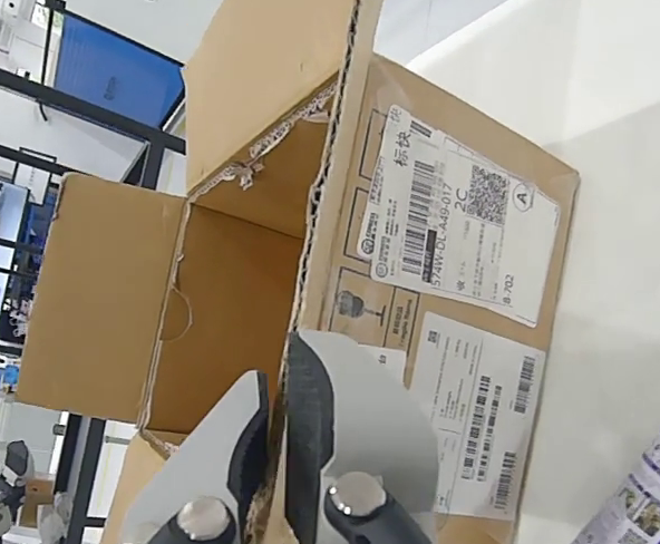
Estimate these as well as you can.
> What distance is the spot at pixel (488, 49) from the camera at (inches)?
17.9 inches
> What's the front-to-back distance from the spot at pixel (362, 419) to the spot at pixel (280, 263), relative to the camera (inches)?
18.3 inches
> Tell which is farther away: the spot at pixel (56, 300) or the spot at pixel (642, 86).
The spot at pixel (56, 300)
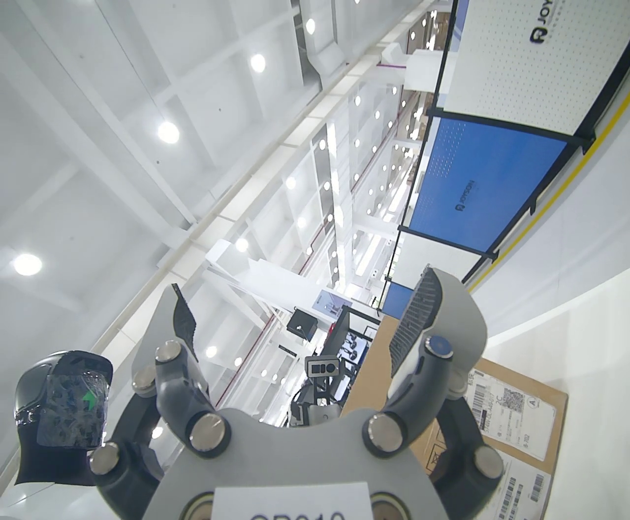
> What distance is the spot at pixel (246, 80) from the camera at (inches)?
146.7 inches
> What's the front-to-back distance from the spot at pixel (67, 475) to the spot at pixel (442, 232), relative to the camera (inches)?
101.0 inches
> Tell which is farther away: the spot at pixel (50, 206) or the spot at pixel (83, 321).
The spot at pixel (83, 321)
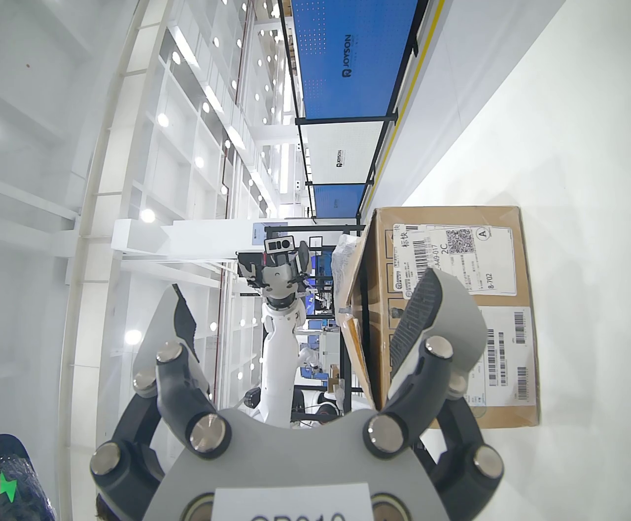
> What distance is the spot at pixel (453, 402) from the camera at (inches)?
3.0 inches
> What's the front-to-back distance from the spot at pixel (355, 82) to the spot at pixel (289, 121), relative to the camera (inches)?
142.3 inches
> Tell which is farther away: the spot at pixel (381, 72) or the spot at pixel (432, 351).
The spot at pixel (381, 72)
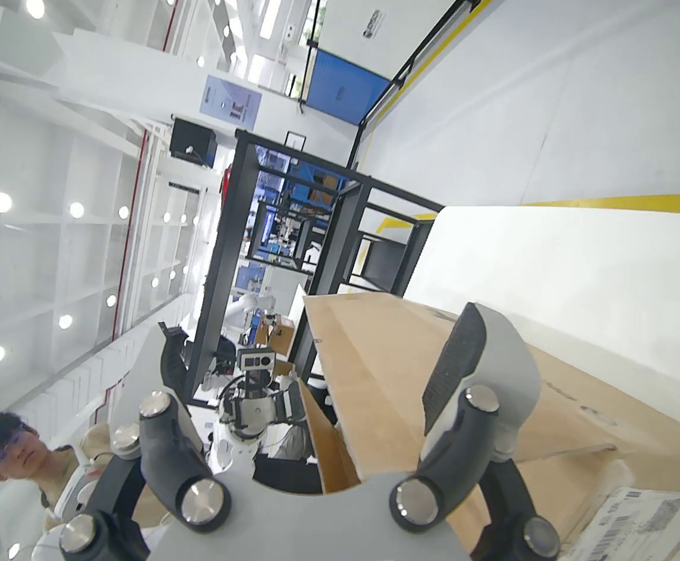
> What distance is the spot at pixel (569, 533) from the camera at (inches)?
4.9 inches
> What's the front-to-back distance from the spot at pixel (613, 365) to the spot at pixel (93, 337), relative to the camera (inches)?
143.4 inches
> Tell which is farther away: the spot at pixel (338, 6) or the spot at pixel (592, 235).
The spot at pixel (338, 6)
